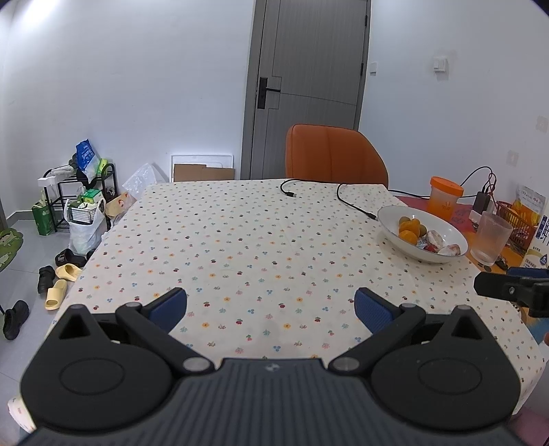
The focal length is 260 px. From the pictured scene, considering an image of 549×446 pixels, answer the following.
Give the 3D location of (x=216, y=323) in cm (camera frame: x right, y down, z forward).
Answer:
(-6.2, 10.4, 26.5)

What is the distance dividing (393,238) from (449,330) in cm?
38.6

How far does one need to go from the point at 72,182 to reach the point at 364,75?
2434 millimetres

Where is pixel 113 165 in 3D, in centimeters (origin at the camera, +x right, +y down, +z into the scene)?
(-122.4, -48.7, 165.5)

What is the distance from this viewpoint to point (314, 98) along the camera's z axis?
170.1cm

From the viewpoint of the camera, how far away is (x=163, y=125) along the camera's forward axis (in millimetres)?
1619

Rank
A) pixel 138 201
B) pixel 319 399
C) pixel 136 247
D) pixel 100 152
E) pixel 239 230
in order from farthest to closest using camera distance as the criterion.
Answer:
pixel 100 152
pixel 138 201
pixel 239 230
pixel 136 247
pixel 319 399

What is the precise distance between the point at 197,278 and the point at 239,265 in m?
0.065

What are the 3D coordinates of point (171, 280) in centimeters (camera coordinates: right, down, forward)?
(-13.4, 6.9, 31.7)

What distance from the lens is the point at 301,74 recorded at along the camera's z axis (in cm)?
160.1

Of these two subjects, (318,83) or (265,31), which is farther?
(318,83)

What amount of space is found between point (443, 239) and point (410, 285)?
21.0 cm

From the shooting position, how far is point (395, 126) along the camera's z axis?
139.6cm

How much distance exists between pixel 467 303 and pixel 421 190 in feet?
3.589

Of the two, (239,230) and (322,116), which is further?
(322,116)

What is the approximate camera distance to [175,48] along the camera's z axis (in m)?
1.362

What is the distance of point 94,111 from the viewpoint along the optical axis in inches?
56.16

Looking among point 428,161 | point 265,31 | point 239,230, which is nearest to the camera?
point 239,230

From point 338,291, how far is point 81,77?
7.108 feet

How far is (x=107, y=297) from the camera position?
26.6cm

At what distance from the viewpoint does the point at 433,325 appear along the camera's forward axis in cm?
7.9

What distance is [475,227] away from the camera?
1.981ft

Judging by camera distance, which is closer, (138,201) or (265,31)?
(138,201)
